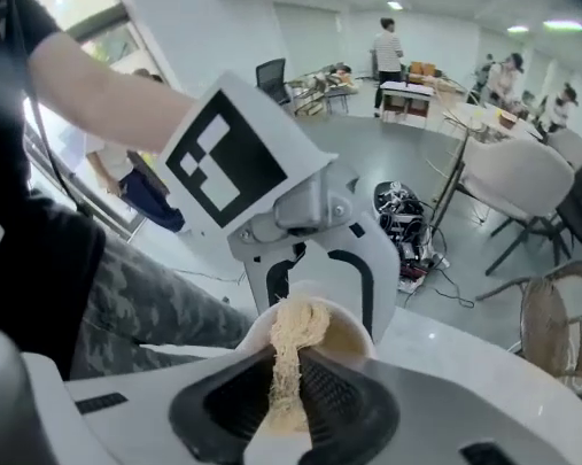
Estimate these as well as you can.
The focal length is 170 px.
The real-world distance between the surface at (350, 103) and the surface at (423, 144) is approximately one hundred eighty-one centimetres.
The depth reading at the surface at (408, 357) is thirteen centimetres.
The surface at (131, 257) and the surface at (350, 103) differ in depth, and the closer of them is the surface at (131, 257).
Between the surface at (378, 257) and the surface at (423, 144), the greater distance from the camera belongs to the surface at (423, 144).
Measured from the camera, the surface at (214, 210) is eleven centimetres away.
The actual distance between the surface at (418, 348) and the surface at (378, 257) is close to twelve centimetres.
